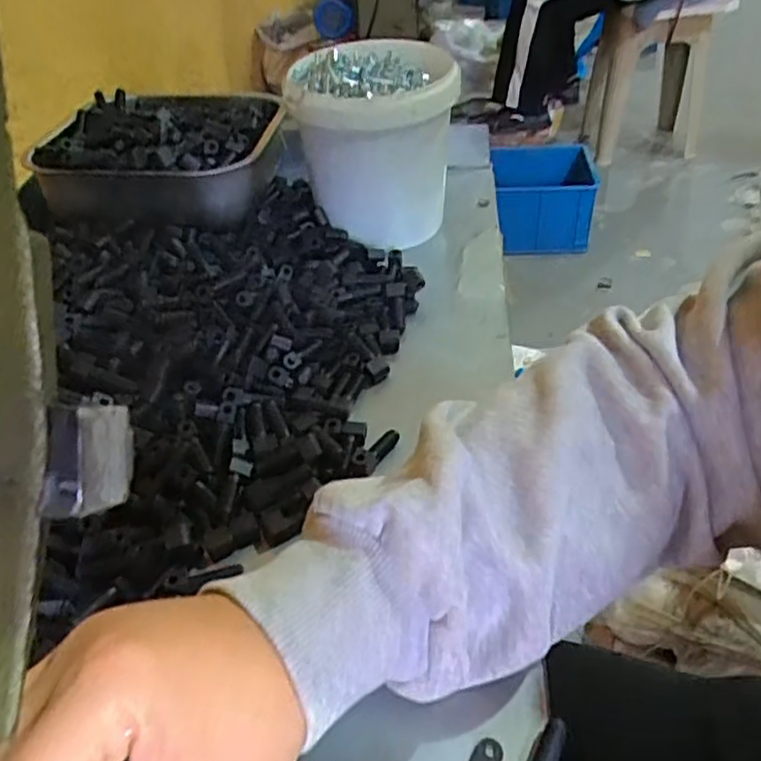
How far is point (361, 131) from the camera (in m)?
0.474
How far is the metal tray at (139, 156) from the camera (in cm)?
56.0
